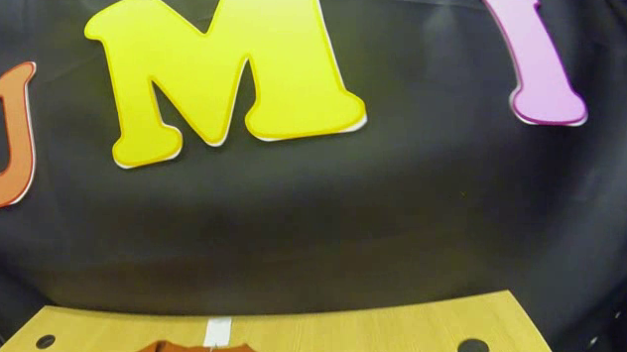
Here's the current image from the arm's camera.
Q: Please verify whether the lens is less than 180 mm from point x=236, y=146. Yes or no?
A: no
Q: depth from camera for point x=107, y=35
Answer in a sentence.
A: Relative to the camera, point x=107, y=35 sits at a depth of 367 mm.
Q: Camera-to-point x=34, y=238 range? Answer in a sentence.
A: The distance between the lens and point x=34, y=238 is 421 mm.
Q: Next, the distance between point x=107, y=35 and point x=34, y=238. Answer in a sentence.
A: Between point x=107, y=35 and point x=34, y=238, the distance is 449 mm.
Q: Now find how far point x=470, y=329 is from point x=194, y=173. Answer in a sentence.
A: Point x=194, y=173 and point x=470, y=329 sit about 522 mm from each other.
